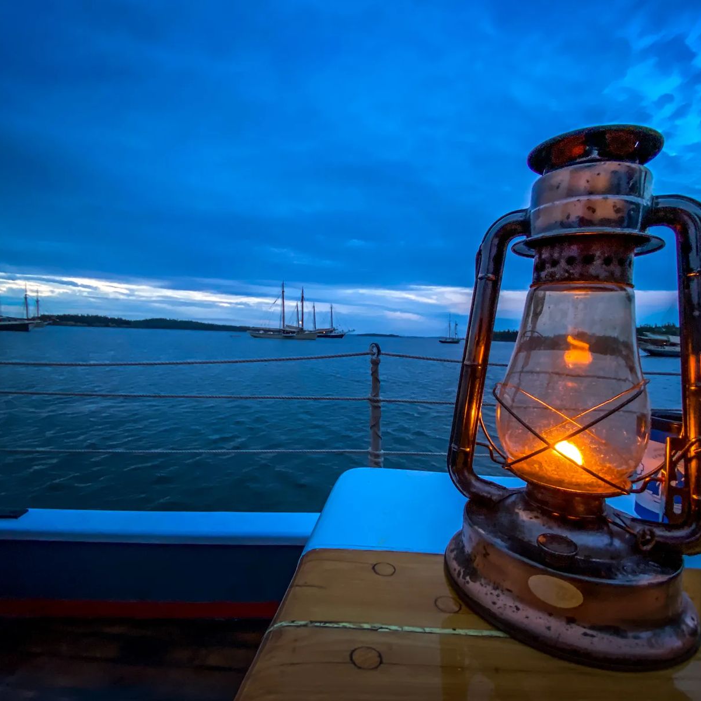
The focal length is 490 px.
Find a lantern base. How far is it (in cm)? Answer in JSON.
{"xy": [574, 587], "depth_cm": 25.1}
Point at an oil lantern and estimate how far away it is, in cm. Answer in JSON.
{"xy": [590, 417], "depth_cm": 29.3}
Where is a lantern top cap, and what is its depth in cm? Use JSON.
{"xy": [597, 146], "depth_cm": 26.9}
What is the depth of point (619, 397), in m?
0.286
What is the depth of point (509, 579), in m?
0.269
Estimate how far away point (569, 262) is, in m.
0.277
